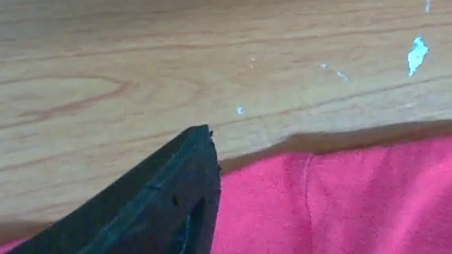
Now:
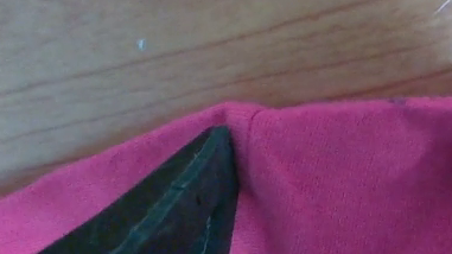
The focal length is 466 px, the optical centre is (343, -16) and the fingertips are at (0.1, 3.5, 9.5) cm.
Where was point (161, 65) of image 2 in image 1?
[250, 124]
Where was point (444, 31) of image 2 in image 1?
[413, 110]
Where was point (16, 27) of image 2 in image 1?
[163, 96]
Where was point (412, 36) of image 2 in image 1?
[396, 112]
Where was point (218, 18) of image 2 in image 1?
[288, 97]
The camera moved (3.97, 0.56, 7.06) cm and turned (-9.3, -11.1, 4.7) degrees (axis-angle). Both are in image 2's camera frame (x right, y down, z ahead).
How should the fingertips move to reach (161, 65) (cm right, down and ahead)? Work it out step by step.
Same point in image 1: (250, 124)
Lens distortion: small
Without the rotation = (250, 124) rotated by (9.3, 11.1, -4.7) degrees = (351, 46)
Disparity in x = 351 - 161 = 190 px
Pixels from centre = 351 - 343 = 8 px
Depth = (focal length * move right - pixels from centre * move ahead) / disparity = (466 * 3.97 - 8 * 7.06) / 190 = (1850.02 - 56.48) / 190 = 1793.54 / 190 = 9.4 cm
Right of the camera = (x - centre x) * depth / focal length = (161 - 343) * 9.4 / 466 = -3.7 cm
Down from the camera = (y - centre y) * depth / focal length = (65 - (-16)) * 9.4 / 466 = 1.6 cm
From the fingertips = (right, down, depth) - fingertips = (-3.7, 1.6, 9.4) - (0.1, 3.5, 9.5) = (-3.8, -1.9, -0.1) cm
Between the fingers? maybe
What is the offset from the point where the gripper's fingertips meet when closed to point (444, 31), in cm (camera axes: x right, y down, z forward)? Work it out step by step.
Same point in image 1: (413, 110)
Lens distortion: small
Without the rotation = (413, 110) rotated by (9.3, 11.1, -4.7) degrees = (513, 26)
Disparity in x = 513 - 444 = 69 px
Pixels from centre = 513 - 343 = 170 px
Depth = (focal length * move right - pixels from centre * move ahead) / disparity = (466 * 3.97 - 170 * 7.06) / 69 = (1850.02 - 1200.2) / 69 = 649.82 / 69 = 9.4 cm
Right of the camera = (x - centre x) * depth / focal length = (444 - 343) * 9.4 / 466 = 2.0 cm
Down from the camera = (y - centre y) * depth / focal length = (31 - (-16)) * 9.4 / 466 = 0.9 cm
From the fingertips = (right, down, depth) - fingertips = (2.0, 0.9, 9.4) - (0.1, 3.5, 9.5) = (1.9, -2.6, -0.1) cm
Between the fingers? no
